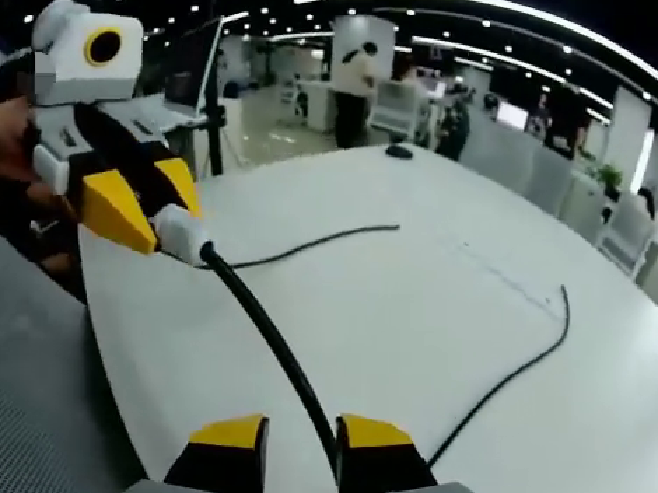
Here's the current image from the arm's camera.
> the gland located at (182, 231) broader than 3.1 centimetres
Answer yes or no.
no
> From where this photo was taken, how far away is the gland located at (182, 231) in cm?
The z-distance from the camera to the gland located at (182, 231) is 12.2 centimetres.
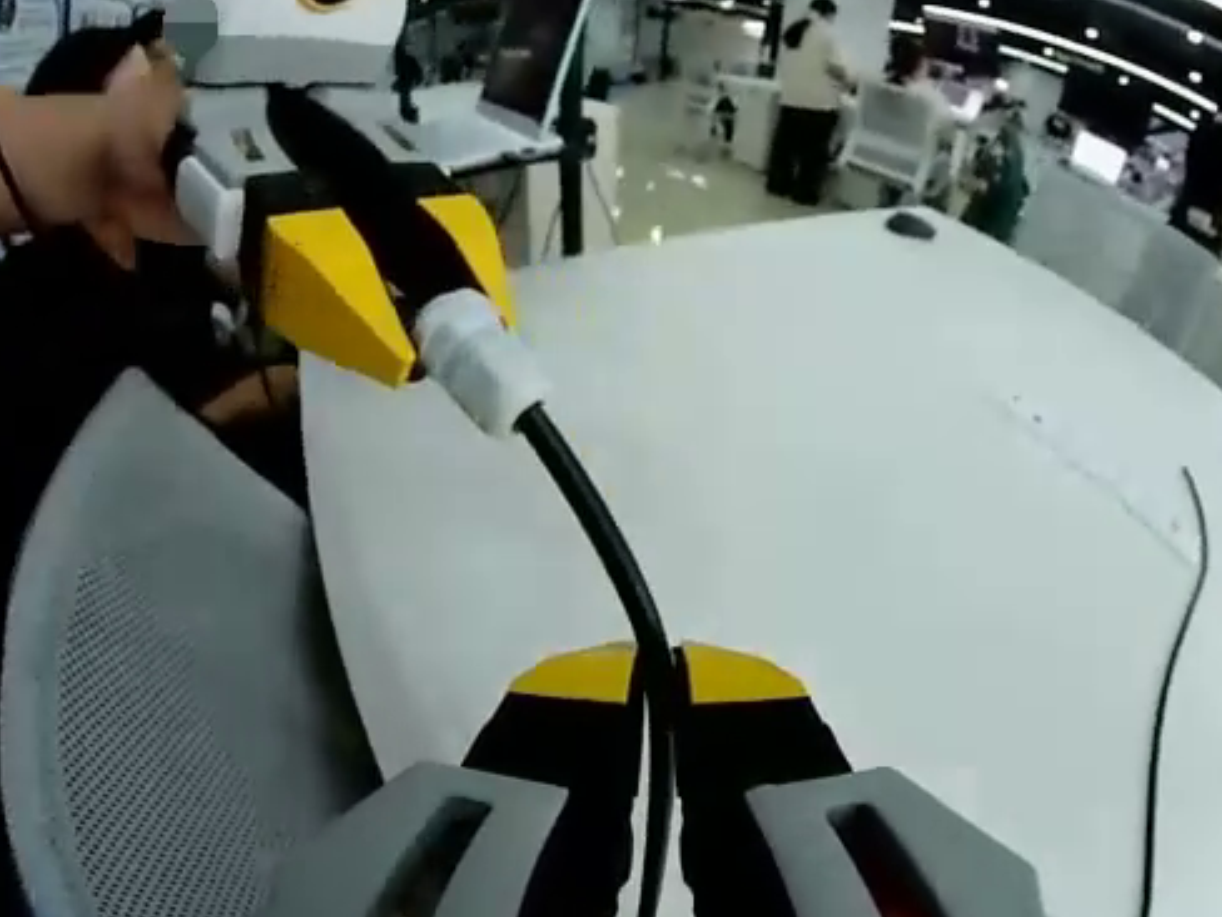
> From where this photo was taken, how far away is the gland located at (469, 362) in cm?
The z-distance from the camera to the gland located at (469, 362) is 10.3 centimetres.
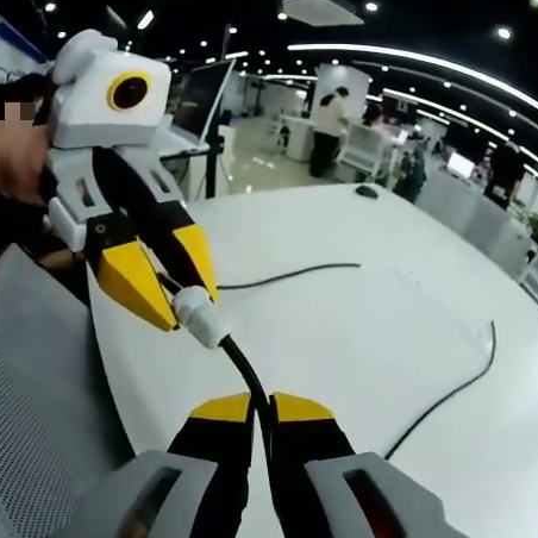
> From where this photo was taken, how far away is the gland located at (195, 313) in cm?
The z-distance from the camera to the gland located at (195, 313) is 11.6 centimetres.
